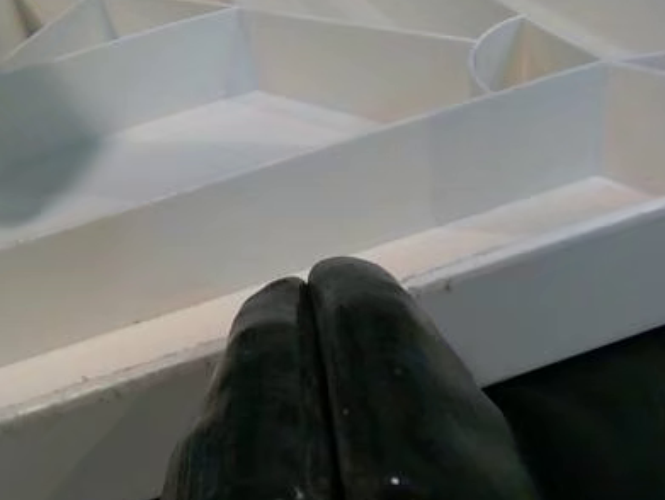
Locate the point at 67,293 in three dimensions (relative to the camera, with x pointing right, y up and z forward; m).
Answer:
(-0.048, -0.008, 0.121)

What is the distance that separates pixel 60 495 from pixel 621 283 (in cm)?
9.3

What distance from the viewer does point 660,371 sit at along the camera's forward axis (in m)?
0.119

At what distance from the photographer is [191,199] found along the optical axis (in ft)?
0.390

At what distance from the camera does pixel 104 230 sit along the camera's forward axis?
117 millimetres

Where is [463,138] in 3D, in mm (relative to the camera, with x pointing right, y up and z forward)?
(25, 21, 133)

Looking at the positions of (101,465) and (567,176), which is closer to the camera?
(101,465)

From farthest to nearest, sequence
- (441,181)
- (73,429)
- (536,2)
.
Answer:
(536,2), (441,181), (73,429)

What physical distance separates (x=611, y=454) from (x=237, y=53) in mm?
138

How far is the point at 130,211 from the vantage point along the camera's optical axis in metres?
0.117

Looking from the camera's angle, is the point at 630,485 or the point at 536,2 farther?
the point at 536,2

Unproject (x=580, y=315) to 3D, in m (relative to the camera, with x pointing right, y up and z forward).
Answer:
(0.040, -0.010, 0.117)

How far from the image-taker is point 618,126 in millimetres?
141

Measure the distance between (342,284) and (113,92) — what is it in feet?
0.453

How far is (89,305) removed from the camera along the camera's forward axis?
0.407 ft

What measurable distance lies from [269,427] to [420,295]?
4.3 cm

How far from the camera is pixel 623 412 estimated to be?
112 mm

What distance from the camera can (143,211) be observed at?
0.118 m

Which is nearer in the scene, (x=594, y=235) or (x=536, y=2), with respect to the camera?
(x=594, y=235)

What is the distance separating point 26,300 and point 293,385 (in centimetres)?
7.3

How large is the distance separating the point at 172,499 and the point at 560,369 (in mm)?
81

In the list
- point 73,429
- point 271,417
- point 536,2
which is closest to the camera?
point 271,417

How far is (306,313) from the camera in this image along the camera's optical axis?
0.079 metres
